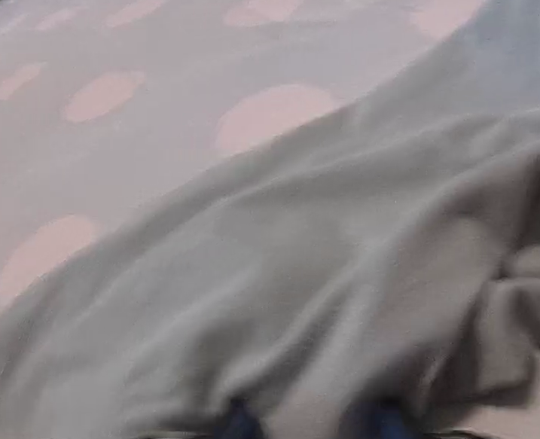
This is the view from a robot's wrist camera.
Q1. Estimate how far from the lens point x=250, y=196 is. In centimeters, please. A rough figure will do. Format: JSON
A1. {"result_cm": 21}

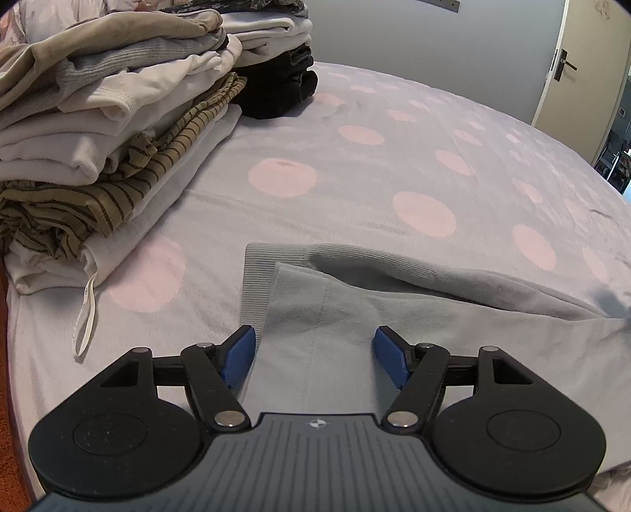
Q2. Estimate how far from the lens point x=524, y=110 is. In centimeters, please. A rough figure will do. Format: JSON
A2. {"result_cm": 142}

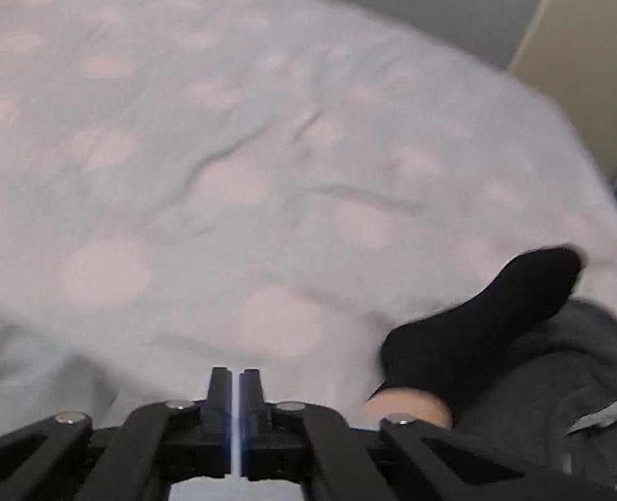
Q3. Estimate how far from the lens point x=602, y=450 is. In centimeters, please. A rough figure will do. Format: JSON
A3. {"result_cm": 41}

